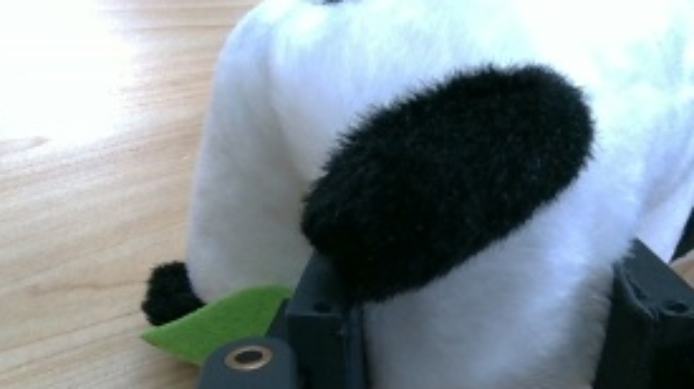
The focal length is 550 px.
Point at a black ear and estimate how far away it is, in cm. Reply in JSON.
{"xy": [445, 180], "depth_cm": 9.2}
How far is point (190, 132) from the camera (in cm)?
21.3
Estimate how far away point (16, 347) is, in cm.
14.5
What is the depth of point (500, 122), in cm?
9.3
